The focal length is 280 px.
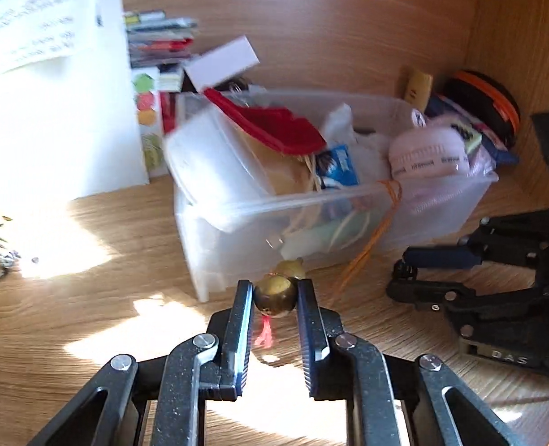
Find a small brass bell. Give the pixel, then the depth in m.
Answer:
(274, 288), 0.111 m

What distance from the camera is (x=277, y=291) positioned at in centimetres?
11.0

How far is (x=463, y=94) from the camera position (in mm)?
348

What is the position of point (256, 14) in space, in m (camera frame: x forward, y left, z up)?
(0.266, 0.023, 0.256)

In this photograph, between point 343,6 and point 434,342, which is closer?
point 434,342

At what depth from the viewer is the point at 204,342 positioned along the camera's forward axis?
0.252 ft

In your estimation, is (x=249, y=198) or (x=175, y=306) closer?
(x=249, y=198)

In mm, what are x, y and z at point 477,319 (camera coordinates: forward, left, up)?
(107, -104, -50)

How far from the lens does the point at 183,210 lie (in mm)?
116

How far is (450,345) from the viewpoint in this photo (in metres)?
0.15

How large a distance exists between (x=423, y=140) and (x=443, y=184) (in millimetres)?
33

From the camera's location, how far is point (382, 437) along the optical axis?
41 mm

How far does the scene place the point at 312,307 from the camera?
3.77 inches

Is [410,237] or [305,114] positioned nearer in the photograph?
[410,237]

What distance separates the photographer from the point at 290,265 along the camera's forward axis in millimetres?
140

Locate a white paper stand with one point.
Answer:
[39,77]

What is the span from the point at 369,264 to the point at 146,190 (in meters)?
0.21

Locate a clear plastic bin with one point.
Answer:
[205, 252]

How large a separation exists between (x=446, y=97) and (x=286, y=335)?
457 mm

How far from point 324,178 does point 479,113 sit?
365 mm
